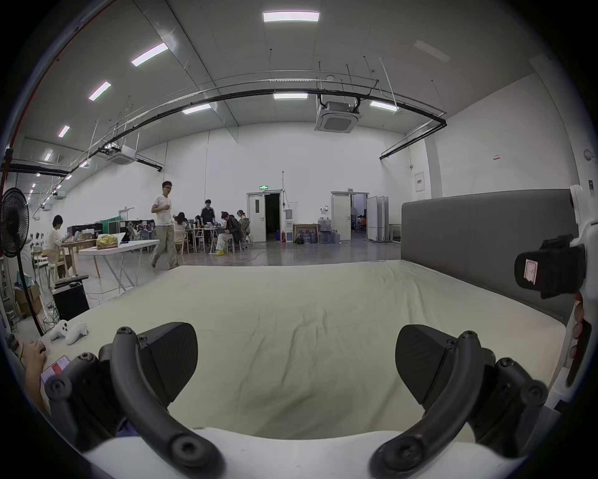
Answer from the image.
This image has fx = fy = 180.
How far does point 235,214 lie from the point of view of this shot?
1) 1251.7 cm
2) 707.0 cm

2)

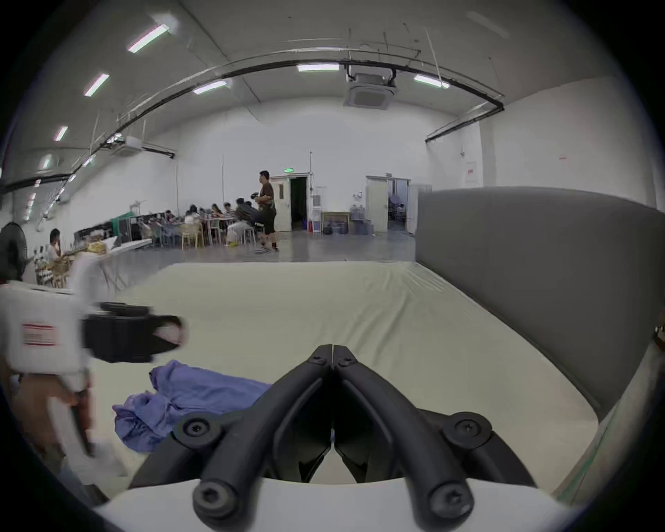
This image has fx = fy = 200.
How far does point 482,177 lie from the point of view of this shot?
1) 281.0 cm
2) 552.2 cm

2)

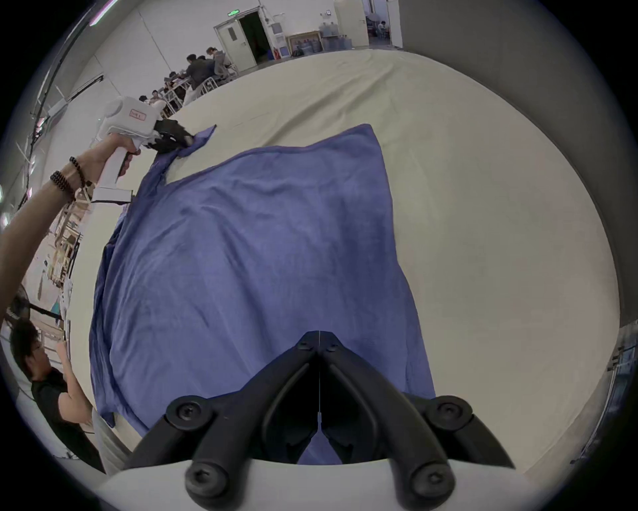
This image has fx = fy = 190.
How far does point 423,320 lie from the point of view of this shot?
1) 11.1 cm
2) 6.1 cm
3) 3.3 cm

1)

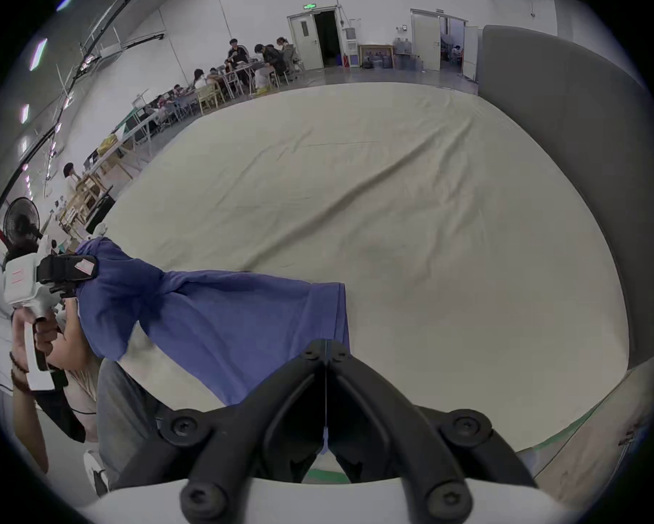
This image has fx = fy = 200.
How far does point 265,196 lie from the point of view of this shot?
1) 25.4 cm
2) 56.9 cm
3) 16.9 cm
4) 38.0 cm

4)

